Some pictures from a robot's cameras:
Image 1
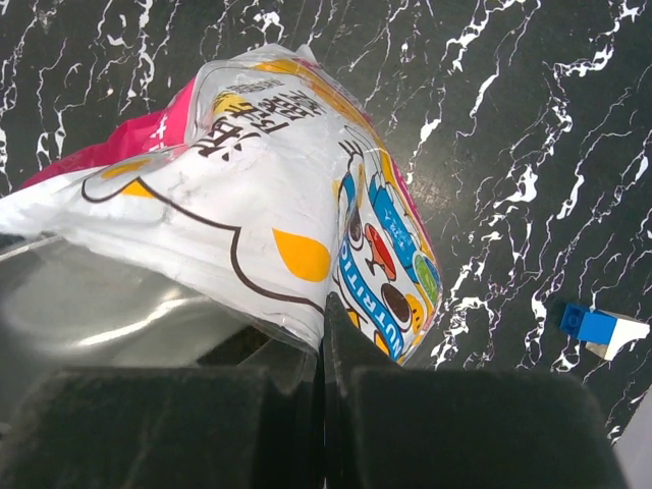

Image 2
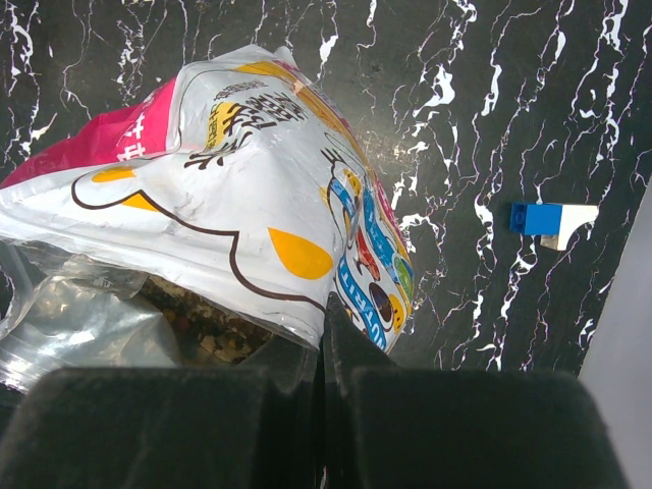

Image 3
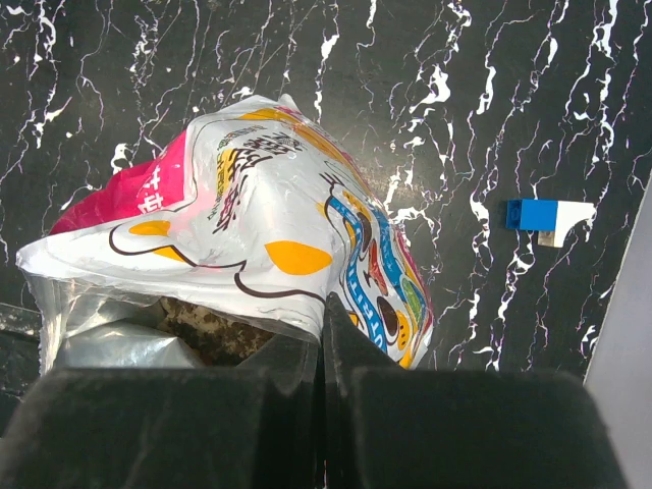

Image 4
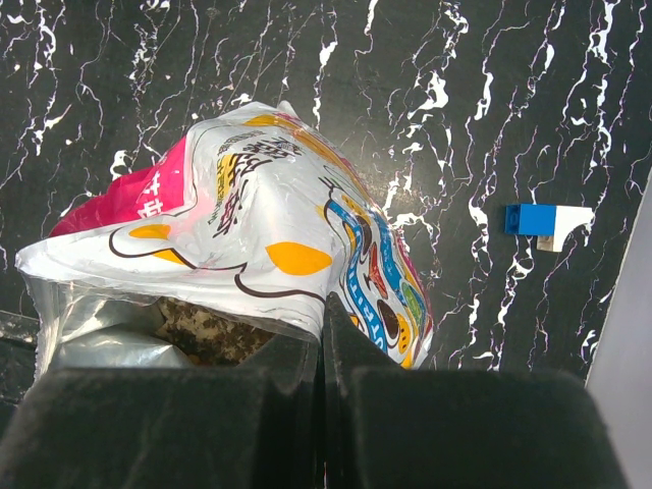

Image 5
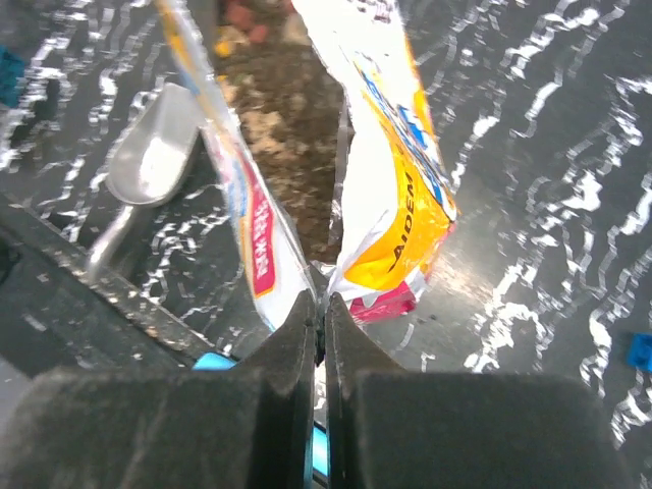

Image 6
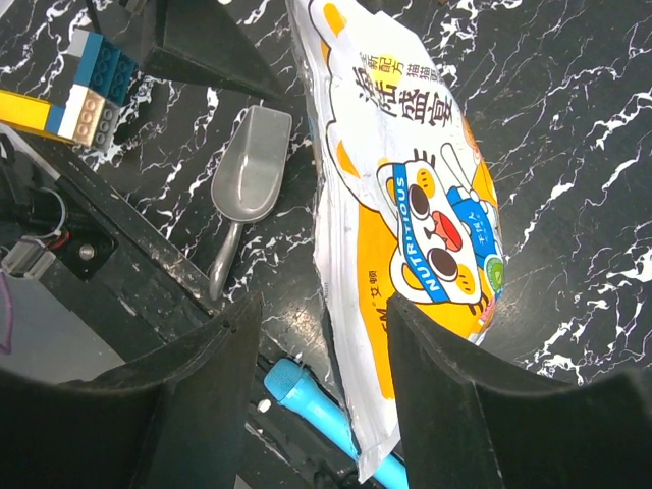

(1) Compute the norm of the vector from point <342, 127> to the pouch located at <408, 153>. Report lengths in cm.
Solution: roughly 7.7 cm
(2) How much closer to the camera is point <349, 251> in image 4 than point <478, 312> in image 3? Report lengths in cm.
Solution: 29.0 cm
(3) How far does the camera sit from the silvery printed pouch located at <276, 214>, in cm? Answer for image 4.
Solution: roughly 14.5 cm
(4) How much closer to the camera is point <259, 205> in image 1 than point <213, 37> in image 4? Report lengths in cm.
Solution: 28.9 cm
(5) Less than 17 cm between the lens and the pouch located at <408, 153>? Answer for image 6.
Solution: no
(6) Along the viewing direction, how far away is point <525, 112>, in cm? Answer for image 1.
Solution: roughly 41.8 cm
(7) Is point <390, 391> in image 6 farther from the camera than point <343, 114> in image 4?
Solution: no
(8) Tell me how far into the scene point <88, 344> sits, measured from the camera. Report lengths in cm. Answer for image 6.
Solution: roughly 52.0 cm
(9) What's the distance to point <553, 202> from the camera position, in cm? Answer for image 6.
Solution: roughly 45.8 cm
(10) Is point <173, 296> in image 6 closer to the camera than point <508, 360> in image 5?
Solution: no
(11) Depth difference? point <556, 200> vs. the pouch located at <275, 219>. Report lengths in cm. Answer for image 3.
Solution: roughly 29.7 cm
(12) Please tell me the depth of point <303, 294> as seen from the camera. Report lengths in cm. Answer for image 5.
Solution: roughly 13.9 cm
